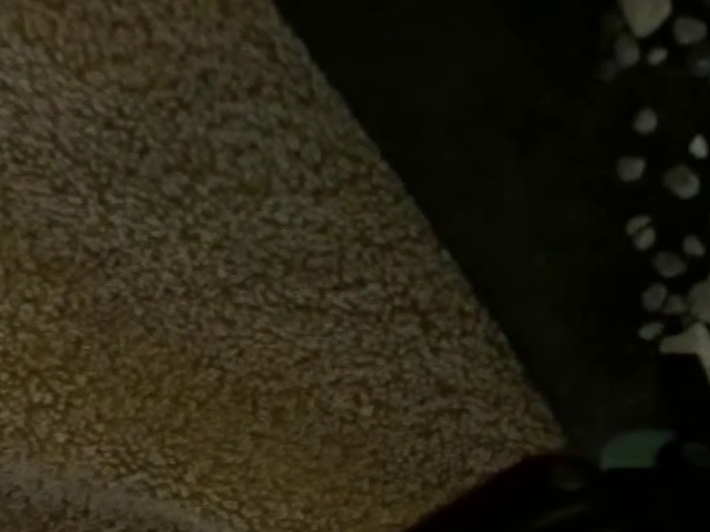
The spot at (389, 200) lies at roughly 18.4 centimetres from the camera.
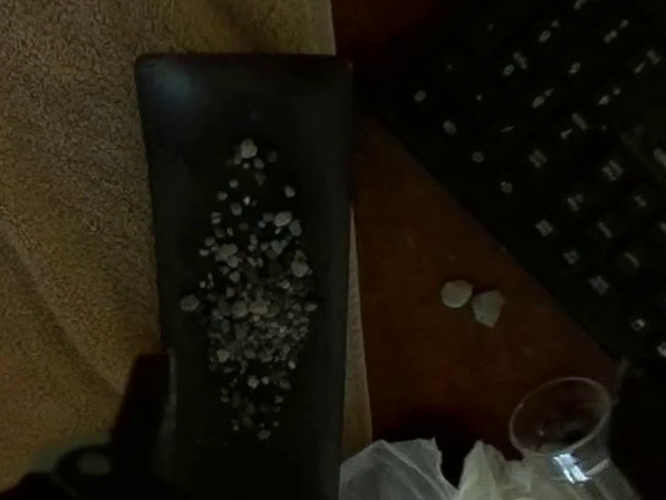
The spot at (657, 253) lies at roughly 39.0 centimetres from the camera.
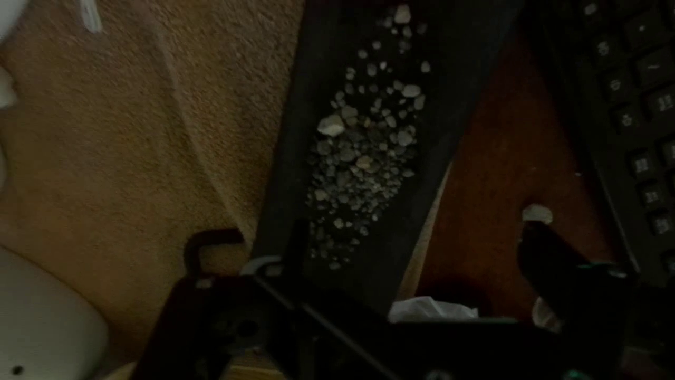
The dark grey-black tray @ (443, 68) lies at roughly 20.4 centimetres from the camera.
